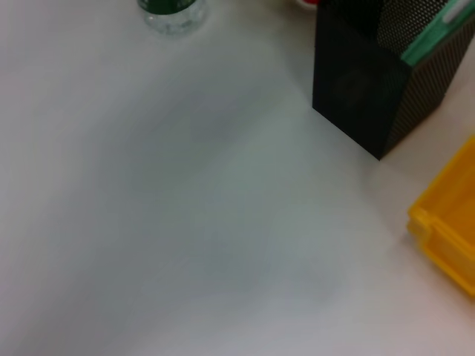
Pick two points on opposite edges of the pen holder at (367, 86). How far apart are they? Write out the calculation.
Physical span ≈ 9.4 cm
Edge pixels: (313, 79), (452, 79)
Span in the image = 452 - 313 = 139 px
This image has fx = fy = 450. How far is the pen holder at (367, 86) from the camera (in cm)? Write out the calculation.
Distance from the camera = focal length * physical span / span in the image = 450 * 9.4 / 139 = 30.4 cm
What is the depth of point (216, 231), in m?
0.329
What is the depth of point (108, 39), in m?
0.423
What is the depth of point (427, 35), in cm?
28.4
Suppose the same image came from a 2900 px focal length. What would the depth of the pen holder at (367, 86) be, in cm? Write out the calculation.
Distance from the camera = focal length * physical span / span in the image = 2900 * 9.4 / 139 = 196.1 cm
